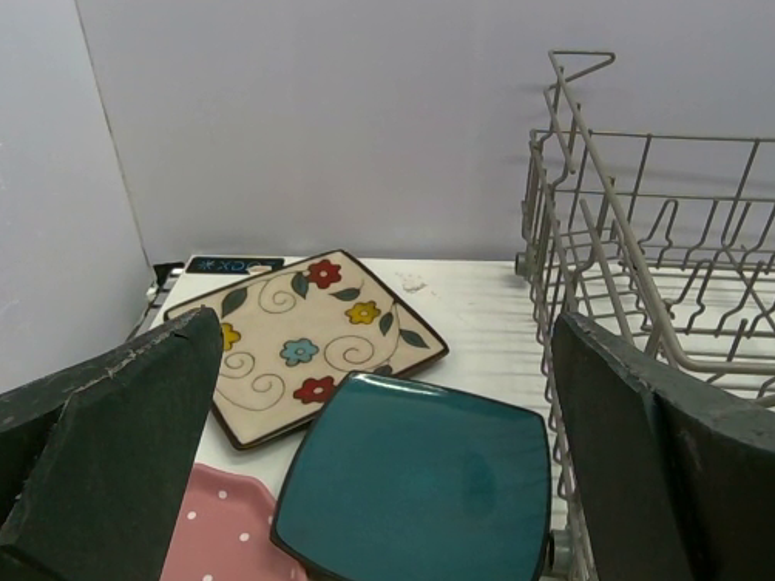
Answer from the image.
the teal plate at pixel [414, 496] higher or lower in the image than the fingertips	Lower
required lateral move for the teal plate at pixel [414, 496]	Right
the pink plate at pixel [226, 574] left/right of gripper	Left
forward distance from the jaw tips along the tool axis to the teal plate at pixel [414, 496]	6 centimeters
